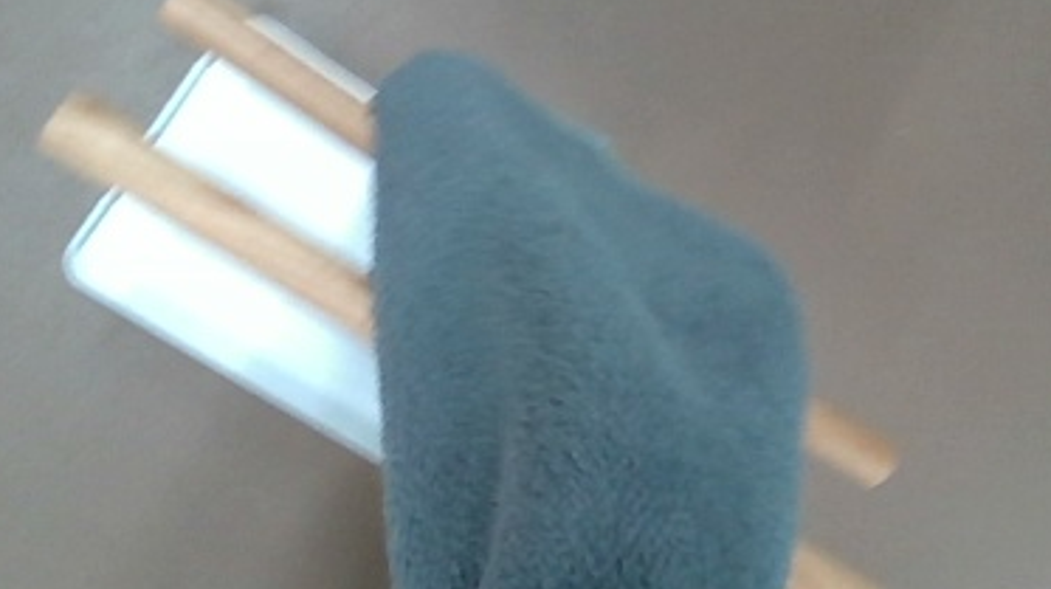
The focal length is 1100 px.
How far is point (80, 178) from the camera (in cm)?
35.8
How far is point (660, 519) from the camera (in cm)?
14.5
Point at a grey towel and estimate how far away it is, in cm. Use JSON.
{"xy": [590, 345], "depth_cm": 16.2}
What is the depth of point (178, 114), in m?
0.365
